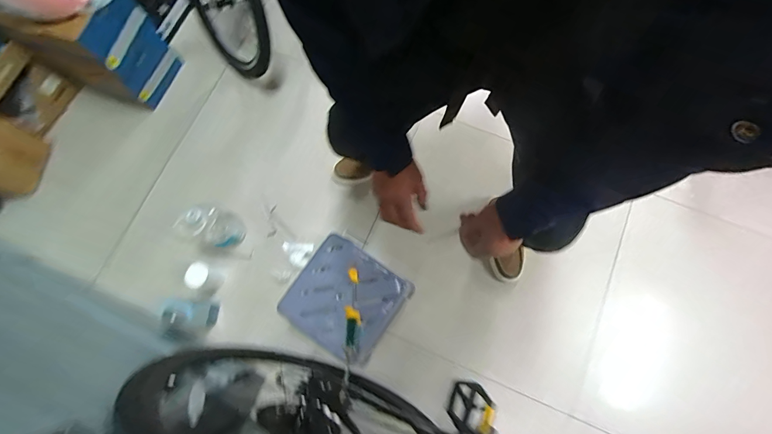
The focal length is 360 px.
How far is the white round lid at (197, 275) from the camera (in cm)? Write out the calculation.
Endpoints: (196, 261), (196, 289)
Physical span ≈ 8.2 cm
Apparent span = 289 - 261 = 28 px
Depth = focal length * physical span / apparent span = 360 * 8.2 / 28 = 105.4 cm
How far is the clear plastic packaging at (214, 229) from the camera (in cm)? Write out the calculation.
Endpoints: (181, 214), (243, 239)
Physical span ≈ 20.6 cm
Apparent span = sqrt((243 - 181)^2 + (239 - 214)^2) = 67 px
Depth = focal length * physical span / apparent span = 360 * 20.6 / 67 = 110.7 cm
